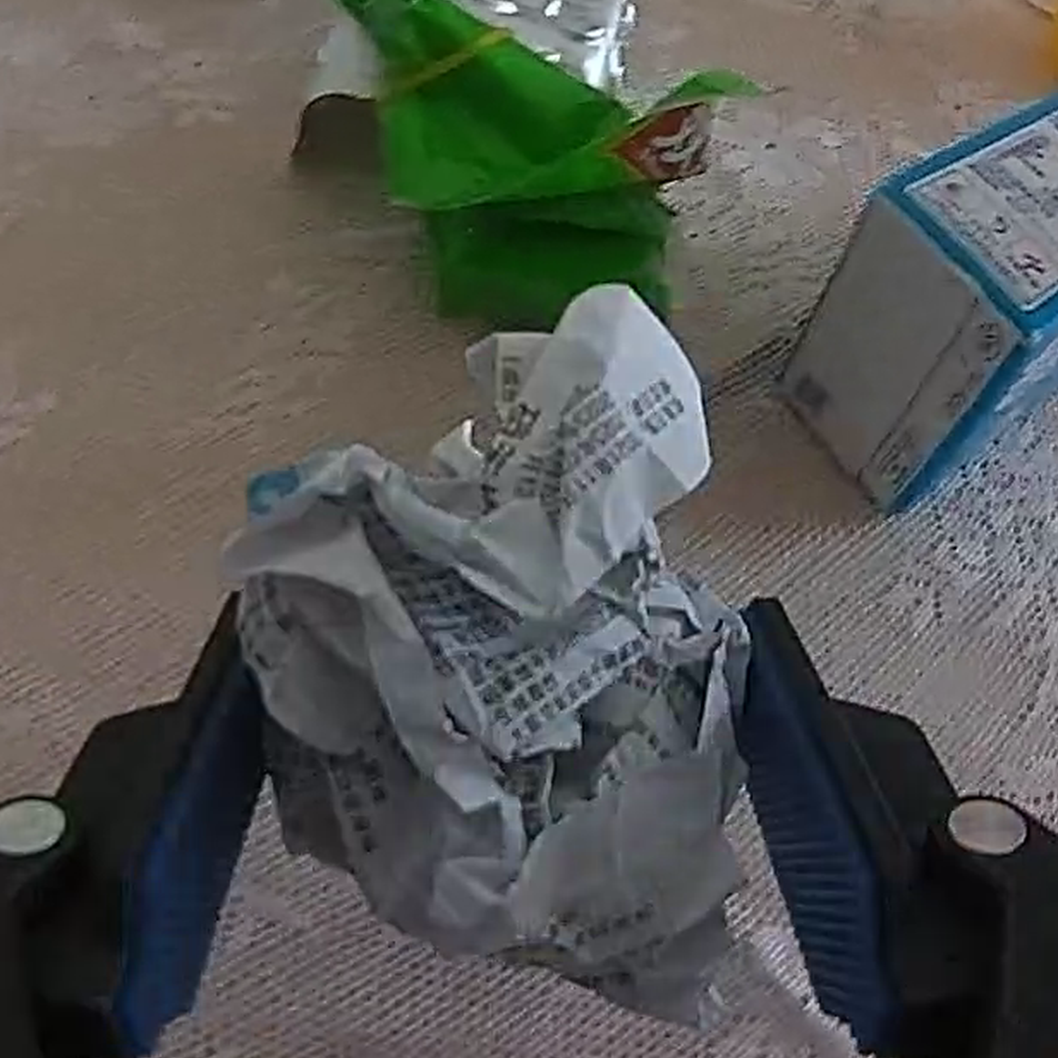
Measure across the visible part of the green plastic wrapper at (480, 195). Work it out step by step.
Real size ≈ 5.6 cm
Endpoints: (444, 312), (527, 48)
Size in pixels = √((527 - 444)² + (312 - 48)²) = 277 px
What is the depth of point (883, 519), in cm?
20.9
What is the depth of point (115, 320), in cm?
21.5
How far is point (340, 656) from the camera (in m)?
0.088
